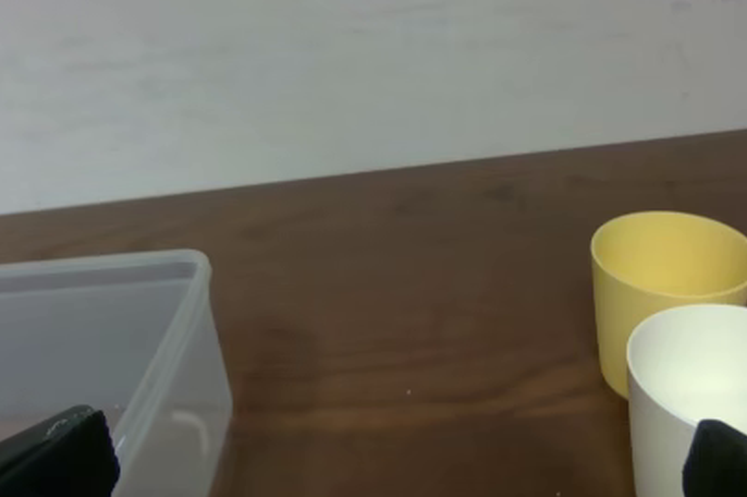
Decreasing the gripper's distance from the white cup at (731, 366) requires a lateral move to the right.
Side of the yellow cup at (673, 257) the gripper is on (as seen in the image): left
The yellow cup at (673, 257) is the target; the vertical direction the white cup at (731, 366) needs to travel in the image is up.
